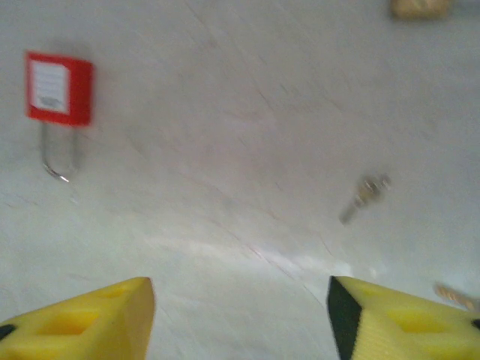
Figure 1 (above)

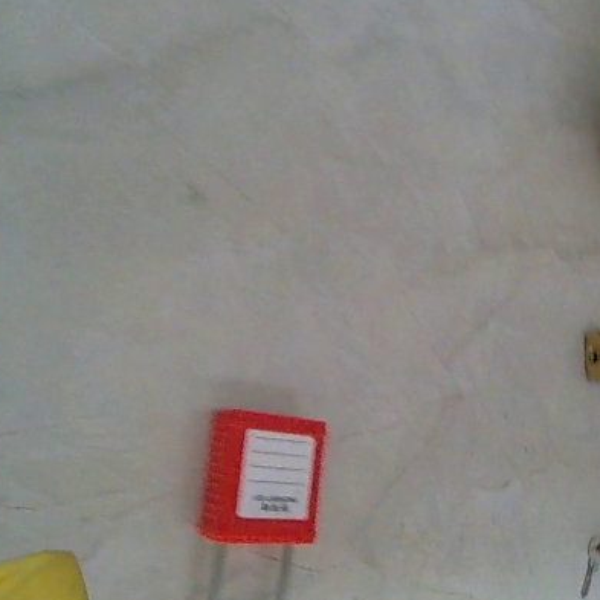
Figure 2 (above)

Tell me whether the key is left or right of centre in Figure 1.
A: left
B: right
B

